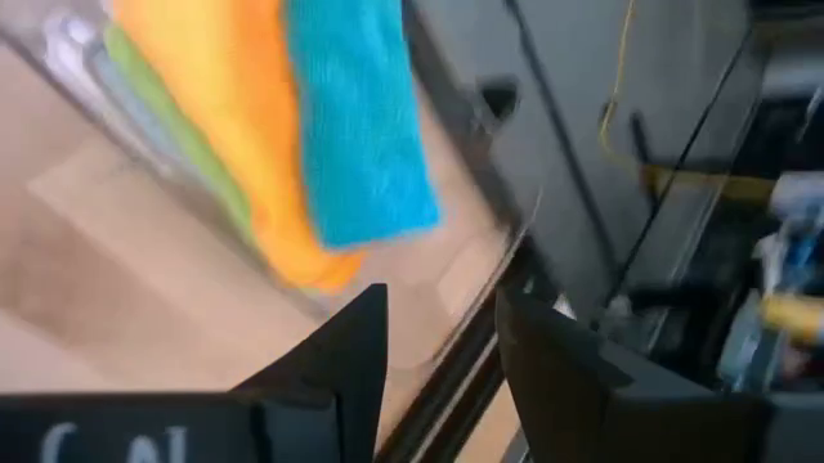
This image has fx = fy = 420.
Left of the end effector or right of it, where's the orange towel at x=210, y=43? Format: JSON
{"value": "left"}
How far ahead, along the approach direction, is the orange towel at x=210, y=43 from the gripper fingers? In metres, please. Format: JSON
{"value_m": 0.095}
If I want the fingers aimed exactly at the lime green microfiber towel at x=124, y=53, how do I shift them without going forward? In metres, please. Format: JSON Count left and down as positive.
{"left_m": 0.155, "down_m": -0.066}
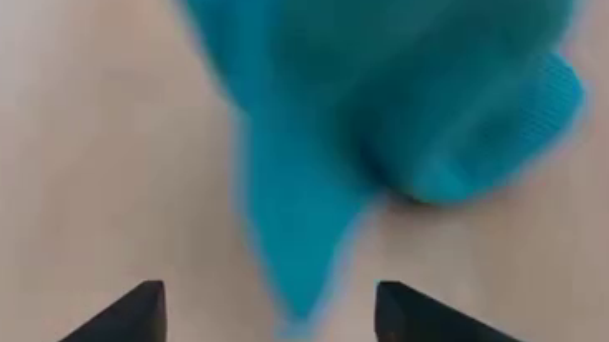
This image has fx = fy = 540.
Left of the end effector or right of it, where's the teal towel at x=380, y=25? Format: JSON
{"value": "right"}
How far ahead, along the approach direction, is the teal towel at x=380, y=25 from the gripper fingers? In metres, please. Format: JSON
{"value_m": 0.029}
